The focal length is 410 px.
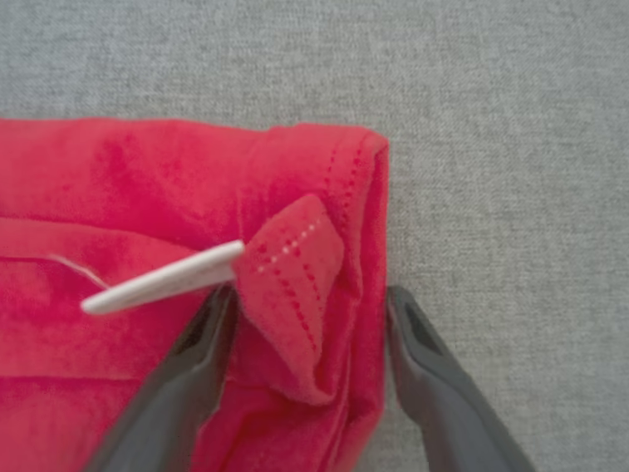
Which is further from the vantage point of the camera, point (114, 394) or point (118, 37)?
point (118, 37)

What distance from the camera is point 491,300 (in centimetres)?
10.3

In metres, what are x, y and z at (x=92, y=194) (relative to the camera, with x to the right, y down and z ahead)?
(-0.052, -0.010, 0.098)

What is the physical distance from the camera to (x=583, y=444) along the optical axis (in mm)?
96

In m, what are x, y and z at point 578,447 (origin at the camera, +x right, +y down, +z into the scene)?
(0.065, 0.052, 0.096)

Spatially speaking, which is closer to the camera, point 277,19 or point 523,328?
point 523,328

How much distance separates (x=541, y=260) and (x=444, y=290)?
2.8 cm

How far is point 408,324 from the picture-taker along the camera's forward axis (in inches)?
3.35

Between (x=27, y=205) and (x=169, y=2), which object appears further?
(x=169, y=2)

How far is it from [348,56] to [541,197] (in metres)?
0.067

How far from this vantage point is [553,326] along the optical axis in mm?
102

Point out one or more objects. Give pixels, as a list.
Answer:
- thin white tag [165, 283]

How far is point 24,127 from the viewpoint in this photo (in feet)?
0.338

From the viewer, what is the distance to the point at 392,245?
105 millimetres

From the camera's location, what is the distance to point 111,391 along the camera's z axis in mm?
94

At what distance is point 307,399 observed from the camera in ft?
0.293

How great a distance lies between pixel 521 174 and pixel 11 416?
14.2cm
